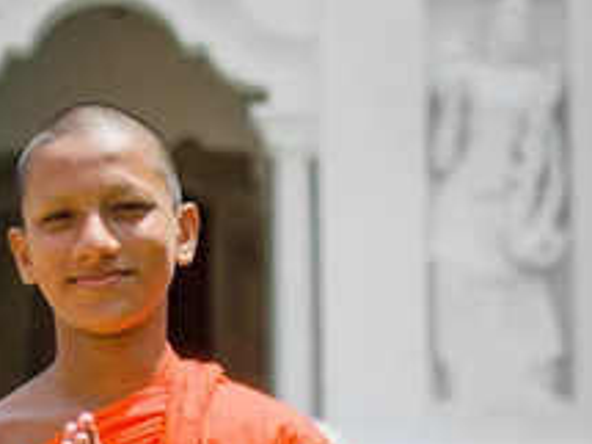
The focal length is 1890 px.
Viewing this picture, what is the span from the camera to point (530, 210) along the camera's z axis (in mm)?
9553

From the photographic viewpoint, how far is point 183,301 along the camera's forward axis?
1331 cm

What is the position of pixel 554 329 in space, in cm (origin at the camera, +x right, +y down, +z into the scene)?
(127, 53, 953)

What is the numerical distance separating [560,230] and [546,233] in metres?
0.11

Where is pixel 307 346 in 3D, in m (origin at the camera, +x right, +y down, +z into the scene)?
(0.05, 0.62, 9.46)

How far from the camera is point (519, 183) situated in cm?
955

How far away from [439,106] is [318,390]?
159 centimetres

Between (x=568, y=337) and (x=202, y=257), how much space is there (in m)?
4.09

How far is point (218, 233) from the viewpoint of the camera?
42.0 feet

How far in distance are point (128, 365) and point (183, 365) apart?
86 mm

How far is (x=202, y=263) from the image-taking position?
13.2 metres

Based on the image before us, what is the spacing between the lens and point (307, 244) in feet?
31.4

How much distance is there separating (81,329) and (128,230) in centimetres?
14

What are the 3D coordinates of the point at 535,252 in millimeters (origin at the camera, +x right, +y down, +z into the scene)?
(1171, 152, 9484)

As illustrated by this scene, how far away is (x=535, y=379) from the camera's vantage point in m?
9.50

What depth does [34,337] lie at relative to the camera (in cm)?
1296

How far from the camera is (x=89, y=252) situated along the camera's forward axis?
2.12 meters

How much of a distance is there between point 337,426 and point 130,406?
721 centimetres
